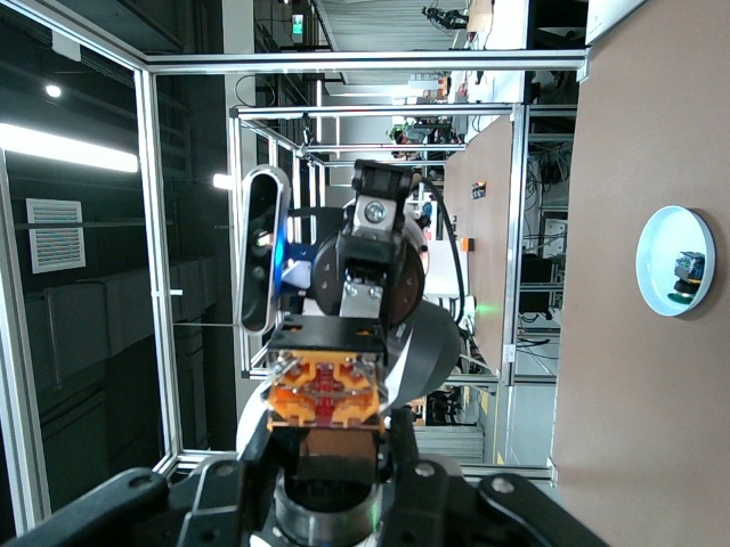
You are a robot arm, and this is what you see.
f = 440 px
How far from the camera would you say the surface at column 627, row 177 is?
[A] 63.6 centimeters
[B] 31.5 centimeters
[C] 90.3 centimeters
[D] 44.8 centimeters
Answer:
[C] 90.3 centimeters
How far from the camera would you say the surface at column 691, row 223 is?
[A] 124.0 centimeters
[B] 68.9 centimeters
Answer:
[B] 68.9 centimeters
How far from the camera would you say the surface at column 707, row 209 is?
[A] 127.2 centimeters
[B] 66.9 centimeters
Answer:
[B] 66.9 centimeters
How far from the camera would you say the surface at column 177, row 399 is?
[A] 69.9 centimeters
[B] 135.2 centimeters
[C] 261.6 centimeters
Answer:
[B] 135.2 centimeters
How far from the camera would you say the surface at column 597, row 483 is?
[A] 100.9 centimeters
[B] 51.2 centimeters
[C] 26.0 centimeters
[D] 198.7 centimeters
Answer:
[A] 100.9 centimeters
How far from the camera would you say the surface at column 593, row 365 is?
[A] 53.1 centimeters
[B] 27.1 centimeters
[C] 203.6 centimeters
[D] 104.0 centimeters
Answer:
[D] 104.0 centimeters
